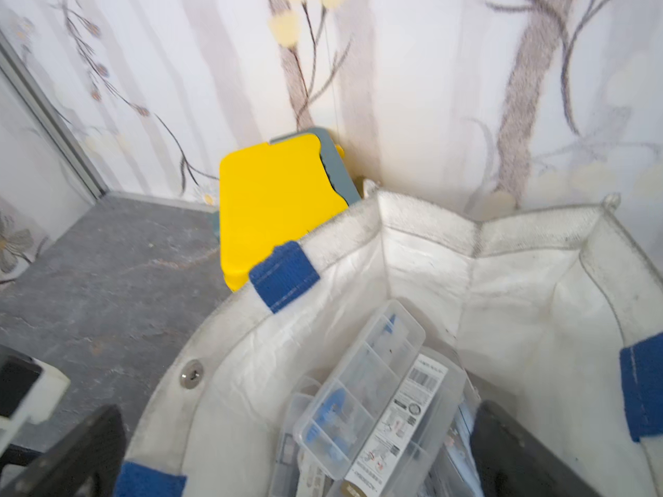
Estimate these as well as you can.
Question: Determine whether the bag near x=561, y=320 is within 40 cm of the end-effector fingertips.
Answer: yes

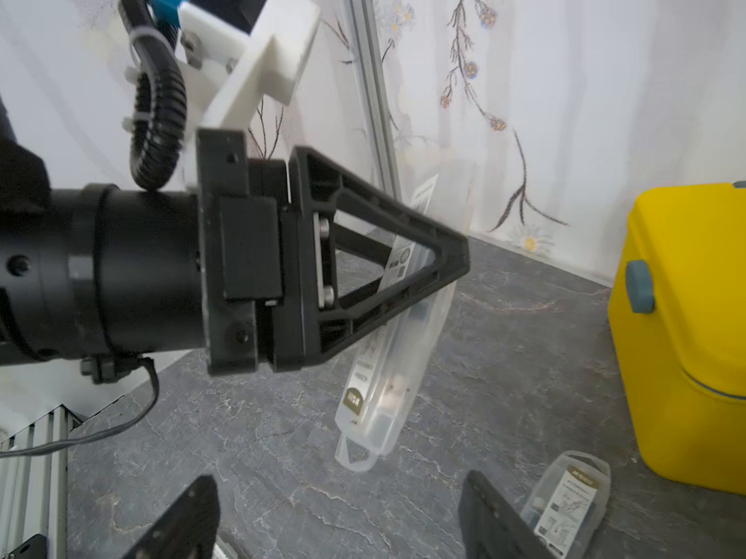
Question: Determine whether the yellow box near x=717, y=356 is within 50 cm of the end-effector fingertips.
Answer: yes

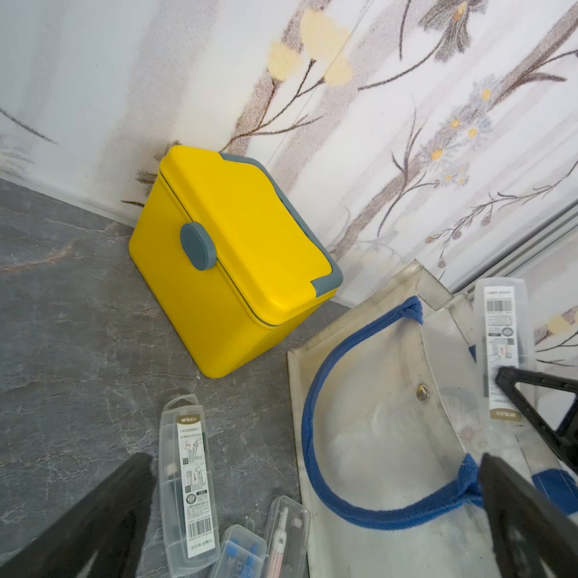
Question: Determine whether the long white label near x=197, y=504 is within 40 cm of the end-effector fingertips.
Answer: yes

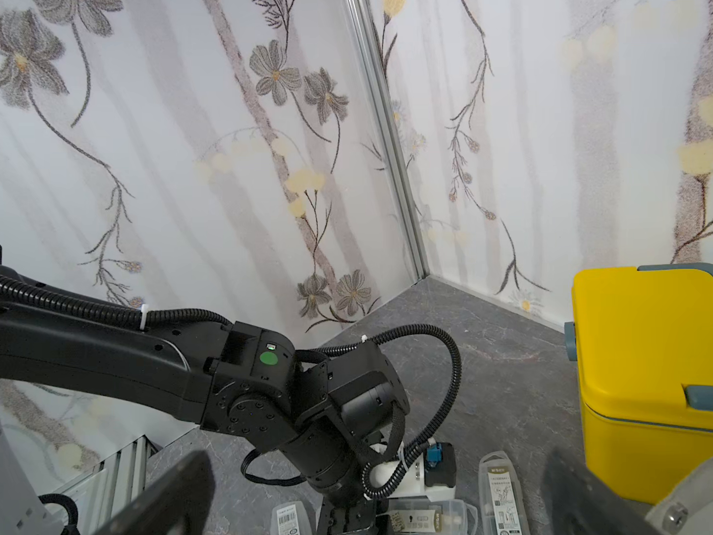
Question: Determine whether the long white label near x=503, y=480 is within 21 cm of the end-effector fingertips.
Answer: no

